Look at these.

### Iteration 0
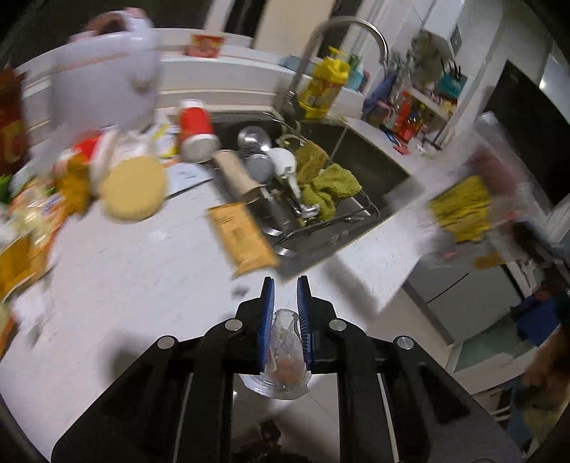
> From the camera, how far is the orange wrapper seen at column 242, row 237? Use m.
The orange wrapper seen at column 242, row 237 sits about 0.239m away.

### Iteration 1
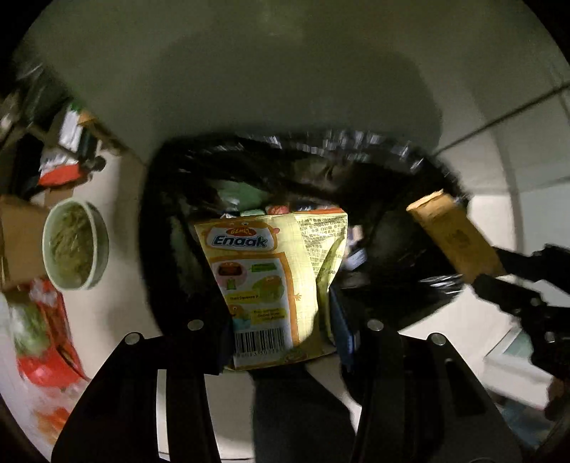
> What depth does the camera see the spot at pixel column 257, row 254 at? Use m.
Its depth is about 0.101m.
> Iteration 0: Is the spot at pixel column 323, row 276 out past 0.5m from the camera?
nope
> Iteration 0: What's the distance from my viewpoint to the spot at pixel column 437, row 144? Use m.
The camera is 1.146m from the spot at pixel column 437, row 144.
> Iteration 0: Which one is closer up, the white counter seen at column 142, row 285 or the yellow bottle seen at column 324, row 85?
Pretty sure it's the white counter.
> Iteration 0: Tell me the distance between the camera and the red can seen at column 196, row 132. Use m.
It's 0.272m away.
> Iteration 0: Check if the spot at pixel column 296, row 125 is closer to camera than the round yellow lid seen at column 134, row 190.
nope
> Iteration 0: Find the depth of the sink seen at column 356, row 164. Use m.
Roughly 0.706m.
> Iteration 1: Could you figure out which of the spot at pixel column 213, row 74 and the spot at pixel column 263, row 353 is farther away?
The spot at pixel column 213, row 74, by depth.
